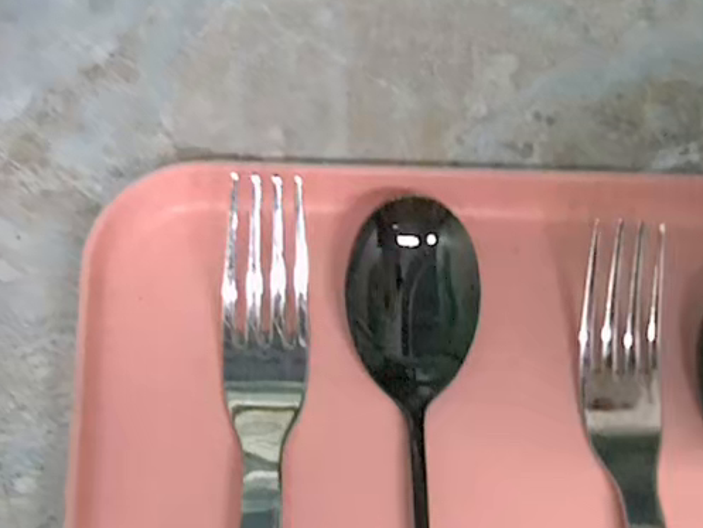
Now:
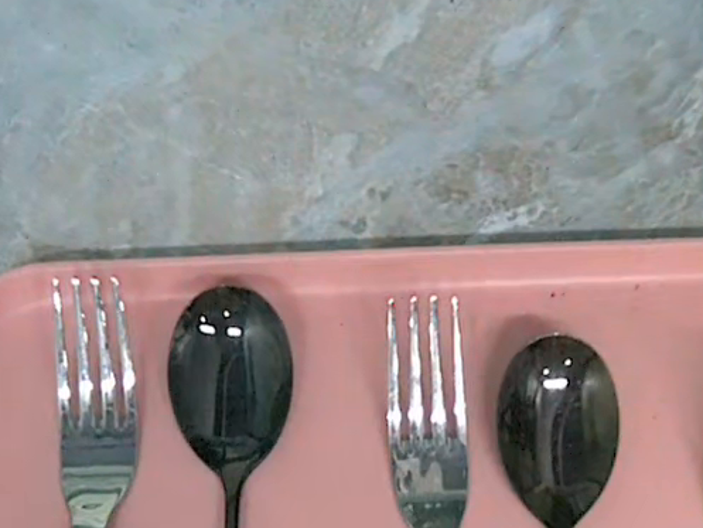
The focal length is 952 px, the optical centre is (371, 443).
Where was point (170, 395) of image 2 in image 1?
[346, 312]
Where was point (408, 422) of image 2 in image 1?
[607, 354]
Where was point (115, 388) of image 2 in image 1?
[289, 300]
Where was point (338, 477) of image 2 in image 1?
[528, 410]
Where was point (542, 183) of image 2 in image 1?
out of view
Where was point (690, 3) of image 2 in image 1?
out of view
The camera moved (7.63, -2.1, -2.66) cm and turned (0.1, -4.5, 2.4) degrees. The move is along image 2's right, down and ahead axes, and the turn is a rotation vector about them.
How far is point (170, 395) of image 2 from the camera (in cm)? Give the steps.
Match in image 1: (346, 312)
Lens distortion: small, but non-square pixels can throw off triangulation
Estimated depth ≈ 30.1 cm
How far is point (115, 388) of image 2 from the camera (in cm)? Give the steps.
Match in image 1: (289, 300)
Lens distortion: small, but non-square pixels can throw off triangulation
Estimated depth ≈ 30.4 cm
